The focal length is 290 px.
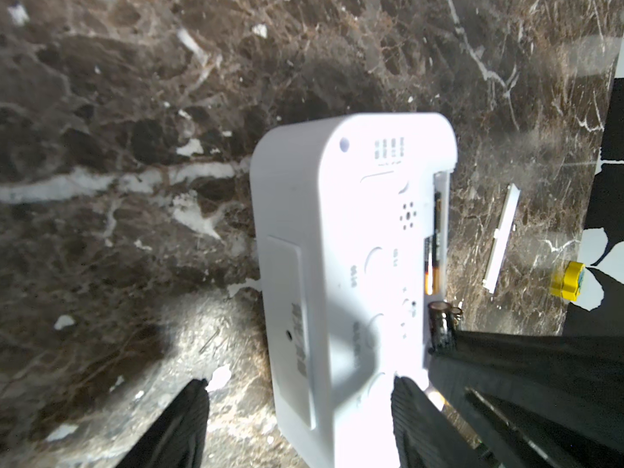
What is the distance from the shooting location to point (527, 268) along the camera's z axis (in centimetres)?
35.6

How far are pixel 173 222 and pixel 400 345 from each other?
3.72 inches

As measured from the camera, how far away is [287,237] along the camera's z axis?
9.4cm

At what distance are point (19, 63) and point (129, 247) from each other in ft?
0.17

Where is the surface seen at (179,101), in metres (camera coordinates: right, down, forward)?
(-0.045, -0.042, 0.094)

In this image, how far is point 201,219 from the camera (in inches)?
4.11

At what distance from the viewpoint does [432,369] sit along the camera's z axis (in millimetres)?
130

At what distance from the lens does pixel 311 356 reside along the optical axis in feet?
0.32

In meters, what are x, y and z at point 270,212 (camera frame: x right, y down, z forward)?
(-0.015, -0.007, 0.099)

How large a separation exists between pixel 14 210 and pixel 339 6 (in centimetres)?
14.1

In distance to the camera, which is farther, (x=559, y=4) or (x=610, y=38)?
(x=610, y=38)

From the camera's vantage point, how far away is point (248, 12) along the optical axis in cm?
10.4

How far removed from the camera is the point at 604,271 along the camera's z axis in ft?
1.79

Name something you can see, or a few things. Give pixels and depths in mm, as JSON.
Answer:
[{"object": "bench", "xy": [69, 200], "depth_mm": 79}]

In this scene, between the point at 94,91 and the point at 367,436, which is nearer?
the point at 94,91

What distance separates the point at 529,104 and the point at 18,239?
0.38 metres

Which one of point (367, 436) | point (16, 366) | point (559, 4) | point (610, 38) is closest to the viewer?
point (16, 366)

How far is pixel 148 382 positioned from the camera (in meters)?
0.10
